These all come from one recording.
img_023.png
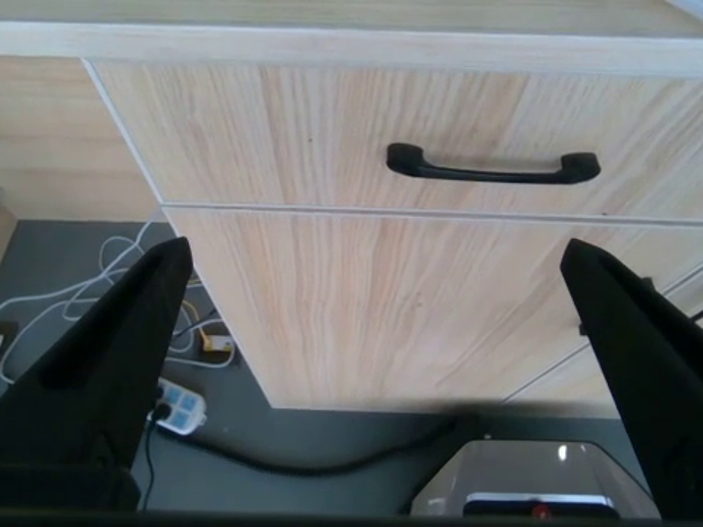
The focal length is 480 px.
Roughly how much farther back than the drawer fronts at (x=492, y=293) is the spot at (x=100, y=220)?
about 80.7 cm
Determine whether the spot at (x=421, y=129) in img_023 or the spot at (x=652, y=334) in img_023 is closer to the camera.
the spot at (x=652, y=334) in img_023
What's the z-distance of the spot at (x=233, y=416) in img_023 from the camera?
about 117.6 cm
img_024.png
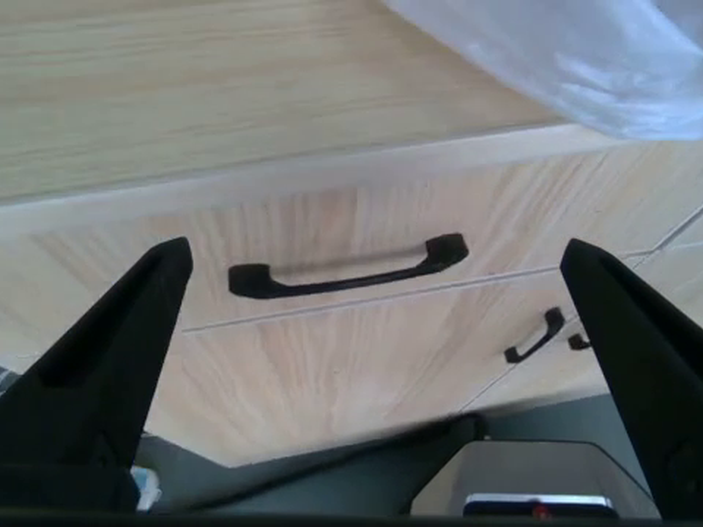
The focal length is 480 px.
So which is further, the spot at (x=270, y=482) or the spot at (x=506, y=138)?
the spot at (x=270, y=482)
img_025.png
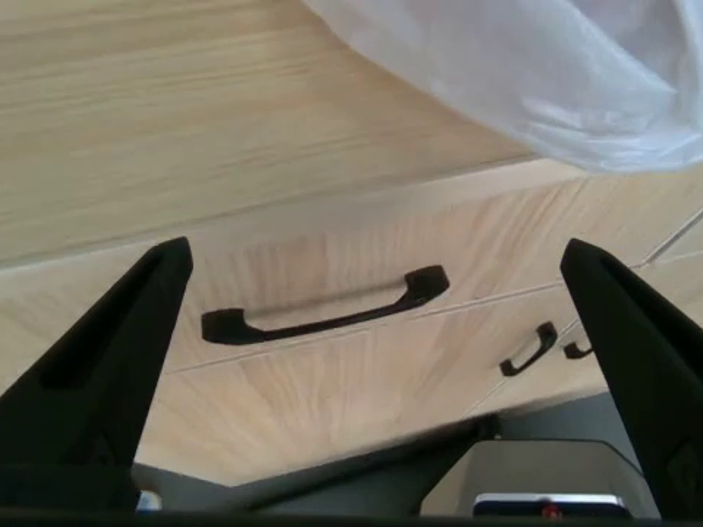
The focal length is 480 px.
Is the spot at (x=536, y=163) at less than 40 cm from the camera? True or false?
true
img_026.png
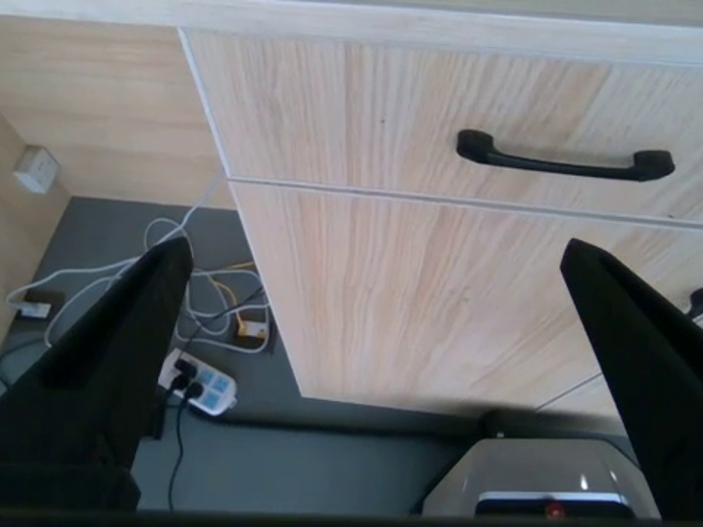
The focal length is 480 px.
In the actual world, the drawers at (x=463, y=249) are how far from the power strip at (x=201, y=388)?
about 94.2 cm
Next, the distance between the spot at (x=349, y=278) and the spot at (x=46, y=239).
about 112.1 cm
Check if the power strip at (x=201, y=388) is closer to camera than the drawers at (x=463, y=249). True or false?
false
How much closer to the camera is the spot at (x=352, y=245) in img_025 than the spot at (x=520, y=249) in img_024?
9.8 cm
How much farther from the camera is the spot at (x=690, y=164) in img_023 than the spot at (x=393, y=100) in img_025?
12.3 cm
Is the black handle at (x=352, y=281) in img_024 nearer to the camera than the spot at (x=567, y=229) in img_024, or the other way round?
the black handle at (x=352, y=281) in img_024
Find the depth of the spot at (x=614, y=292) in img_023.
about 10.8 cm
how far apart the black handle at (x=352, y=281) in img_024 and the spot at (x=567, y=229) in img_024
about 14.2 cm
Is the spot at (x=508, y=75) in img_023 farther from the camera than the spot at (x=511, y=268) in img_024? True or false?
false
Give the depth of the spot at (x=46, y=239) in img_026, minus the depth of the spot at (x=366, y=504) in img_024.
19.3 cm
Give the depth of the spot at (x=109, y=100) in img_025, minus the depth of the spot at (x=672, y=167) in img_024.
-6.7 cm
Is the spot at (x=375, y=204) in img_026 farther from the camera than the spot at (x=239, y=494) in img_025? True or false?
false
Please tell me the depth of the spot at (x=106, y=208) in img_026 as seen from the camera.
about 135.1 cm
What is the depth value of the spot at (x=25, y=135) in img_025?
about 18.8 cm
